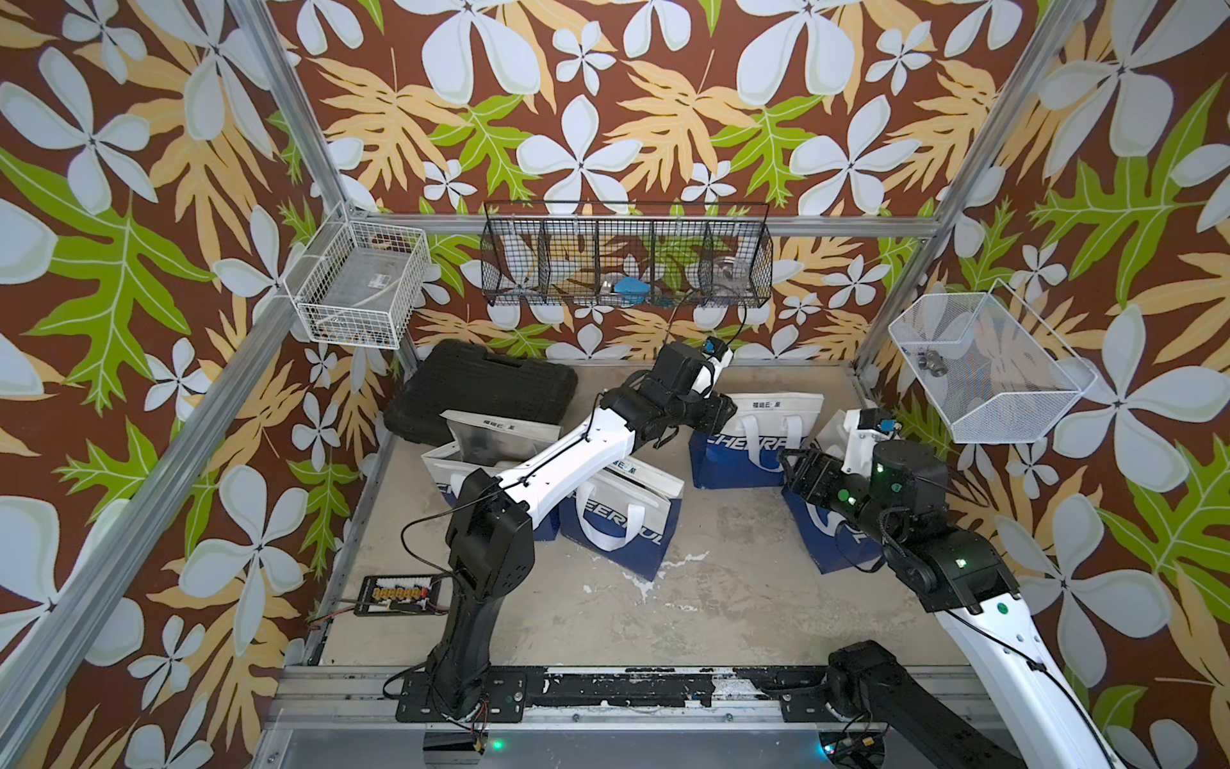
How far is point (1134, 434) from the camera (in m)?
0.594
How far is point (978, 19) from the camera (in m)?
0.715
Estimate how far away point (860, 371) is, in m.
1.267
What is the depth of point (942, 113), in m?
0.812
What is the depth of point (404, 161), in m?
0.874
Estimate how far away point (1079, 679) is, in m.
0.670
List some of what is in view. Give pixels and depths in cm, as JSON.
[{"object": "small dark object in mesh basket", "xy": [931, 360], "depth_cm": 86.4}, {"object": "white wire basket", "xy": [357, 282], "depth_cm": 86.4}, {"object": "white mesh basket", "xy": [990, 371], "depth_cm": 83.5}, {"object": "black plastic tool case", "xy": [455, 377], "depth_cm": 112.2}, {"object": "blue object in basket", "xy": [631, 289], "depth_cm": 96.6}, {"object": "black wire basket", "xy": [557, 254], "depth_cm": 99.7}]
